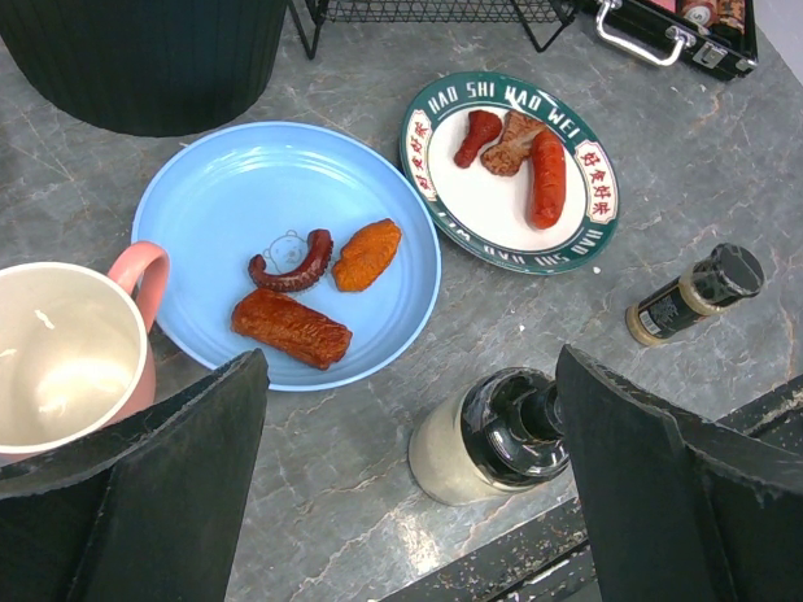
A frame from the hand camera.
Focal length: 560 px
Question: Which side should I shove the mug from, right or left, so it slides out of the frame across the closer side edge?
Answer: Right.

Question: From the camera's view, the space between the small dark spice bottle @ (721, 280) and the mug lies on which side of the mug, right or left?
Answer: Right.

